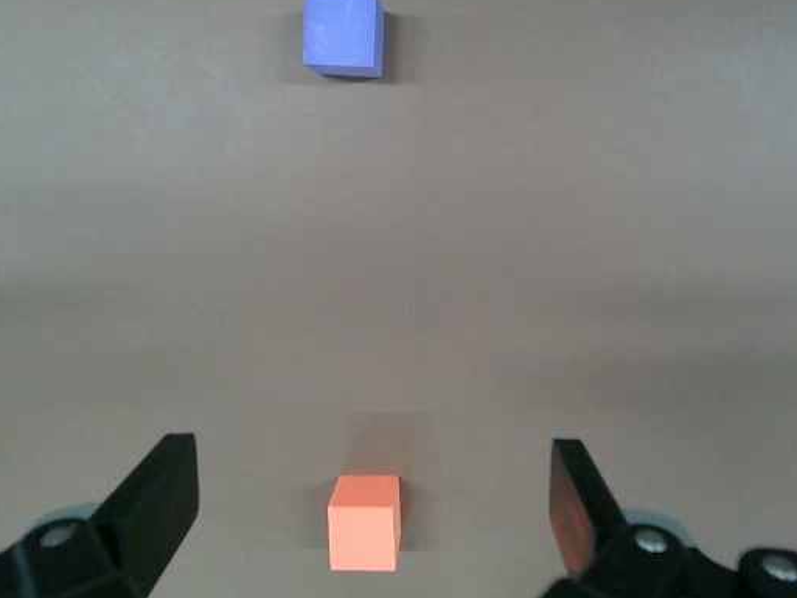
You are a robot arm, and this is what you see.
Operator: The orange block seen at column 364, row 522 — how wide is it in reality?
1. 114 mm
2. 39 mm
3. 67 mm
Robot: 3
Operator: please estimate depth for the orange block seen at column 364, row 522
1. 547 mm
2. 931 mm
Robot: 1
